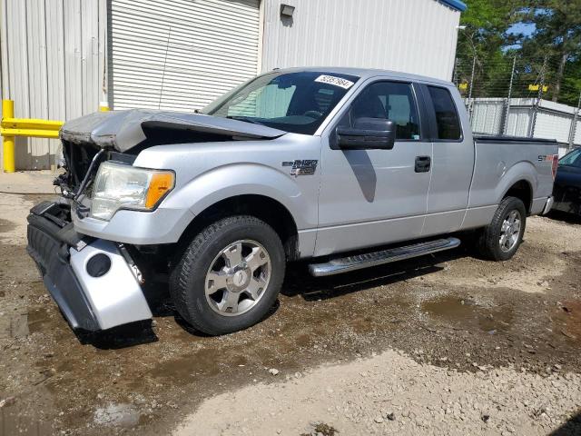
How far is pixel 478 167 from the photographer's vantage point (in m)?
5.27

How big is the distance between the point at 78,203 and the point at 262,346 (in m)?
1.57

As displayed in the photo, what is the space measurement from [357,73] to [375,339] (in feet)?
7.18

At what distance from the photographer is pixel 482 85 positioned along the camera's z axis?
22.2 metres

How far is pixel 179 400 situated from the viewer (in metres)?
2.83

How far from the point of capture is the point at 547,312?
470 cm

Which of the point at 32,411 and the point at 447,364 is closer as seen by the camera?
the point at 32,411

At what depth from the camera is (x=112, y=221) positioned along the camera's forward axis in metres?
3.07

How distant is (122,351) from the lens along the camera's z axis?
10.9 ft

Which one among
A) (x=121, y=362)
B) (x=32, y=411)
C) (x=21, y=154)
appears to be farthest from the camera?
(x=21, y=154)

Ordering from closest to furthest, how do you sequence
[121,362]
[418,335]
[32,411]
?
[32,411] → [121,362] → [418,335]

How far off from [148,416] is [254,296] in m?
1.22

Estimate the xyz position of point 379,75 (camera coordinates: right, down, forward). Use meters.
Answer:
(0.77, -1.22, 4.38)

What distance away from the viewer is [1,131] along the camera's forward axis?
840 cm

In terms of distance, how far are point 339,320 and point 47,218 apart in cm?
238

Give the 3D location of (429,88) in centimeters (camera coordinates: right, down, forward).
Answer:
(133, -123, 487)

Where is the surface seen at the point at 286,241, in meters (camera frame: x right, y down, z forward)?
(-0.03, 0.18, 3.91)

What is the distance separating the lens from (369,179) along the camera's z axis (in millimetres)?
4129

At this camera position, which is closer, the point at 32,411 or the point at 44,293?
the point at 32,411

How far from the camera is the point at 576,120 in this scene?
70.5ft

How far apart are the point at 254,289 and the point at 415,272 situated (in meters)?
2.47

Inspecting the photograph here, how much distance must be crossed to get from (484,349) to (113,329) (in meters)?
2.68

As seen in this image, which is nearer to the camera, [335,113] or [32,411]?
[32,411]
